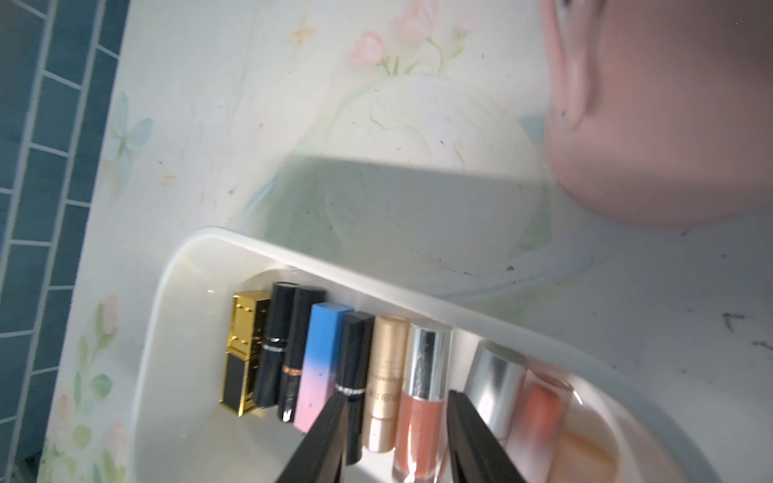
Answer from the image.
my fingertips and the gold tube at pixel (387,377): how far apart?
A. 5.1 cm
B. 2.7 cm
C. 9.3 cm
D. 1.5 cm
A.
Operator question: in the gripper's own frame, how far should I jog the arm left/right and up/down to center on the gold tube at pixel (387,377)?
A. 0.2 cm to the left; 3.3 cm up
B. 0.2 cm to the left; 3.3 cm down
B.
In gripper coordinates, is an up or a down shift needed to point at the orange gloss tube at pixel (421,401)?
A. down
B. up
A.
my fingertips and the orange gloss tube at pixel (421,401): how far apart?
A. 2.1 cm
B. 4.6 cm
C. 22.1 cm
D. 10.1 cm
B.
